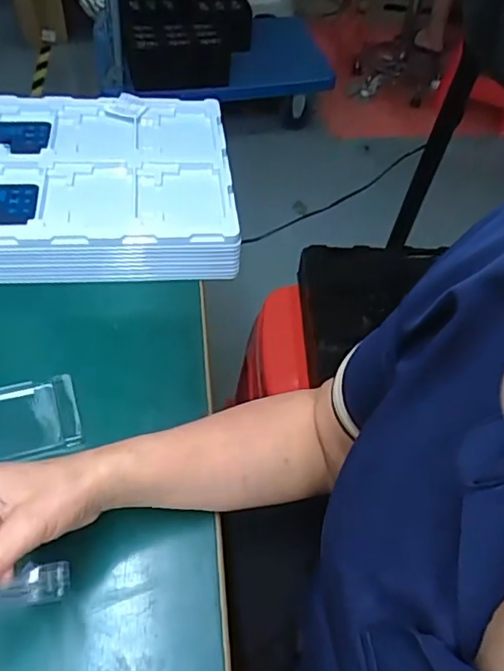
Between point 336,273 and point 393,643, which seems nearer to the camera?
point 393,643

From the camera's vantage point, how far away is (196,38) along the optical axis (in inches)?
76.31

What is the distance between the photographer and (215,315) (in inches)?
44.17

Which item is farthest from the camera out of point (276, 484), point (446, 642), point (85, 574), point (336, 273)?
point (336, 273)

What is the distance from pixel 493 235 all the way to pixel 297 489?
0.868 ft

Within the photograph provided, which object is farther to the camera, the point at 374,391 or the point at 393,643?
the point at 374,391

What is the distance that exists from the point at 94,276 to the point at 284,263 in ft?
1.84

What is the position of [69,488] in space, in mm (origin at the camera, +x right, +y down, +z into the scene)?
(-120, 101, 358)

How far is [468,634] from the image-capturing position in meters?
0.22

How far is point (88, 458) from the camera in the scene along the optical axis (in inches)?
14.96

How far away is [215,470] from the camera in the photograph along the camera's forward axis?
421mm

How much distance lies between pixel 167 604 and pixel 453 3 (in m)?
2.17

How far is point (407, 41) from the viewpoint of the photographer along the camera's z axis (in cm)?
215.4

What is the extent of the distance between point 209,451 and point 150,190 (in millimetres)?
344

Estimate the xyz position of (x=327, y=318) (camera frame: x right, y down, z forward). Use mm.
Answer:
(119, -26, 895)

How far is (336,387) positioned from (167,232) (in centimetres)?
27.0

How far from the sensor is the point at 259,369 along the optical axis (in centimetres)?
90.6

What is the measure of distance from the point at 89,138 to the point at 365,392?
1.663 feet

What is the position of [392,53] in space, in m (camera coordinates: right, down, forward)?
(0.520, -1.046, 2.178)

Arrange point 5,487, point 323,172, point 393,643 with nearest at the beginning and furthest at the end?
point 393,643 → point 5,487 → point 323,172

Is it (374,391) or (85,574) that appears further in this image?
(85,574)

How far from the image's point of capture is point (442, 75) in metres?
2.09

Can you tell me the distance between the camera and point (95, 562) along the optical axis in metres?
0.41
